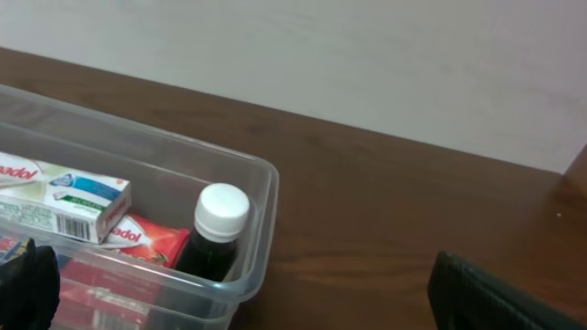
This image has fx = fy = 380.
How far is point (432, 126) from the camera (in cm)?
61.4
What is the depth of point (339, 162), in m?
0.52
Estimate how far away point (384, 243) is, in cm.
39.1
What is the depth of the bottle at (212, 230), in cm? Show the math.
True size ≈ 2.6 cm
Opposite edges: (194, 224), (235, 238)
Apparent size = √((235 − 194)² + (238 − 224)²) = 43 px
Distance from the camera = focal length × true size ÷ apparent size = 380 × 2.6 ÷ 43 = 23.0 cm
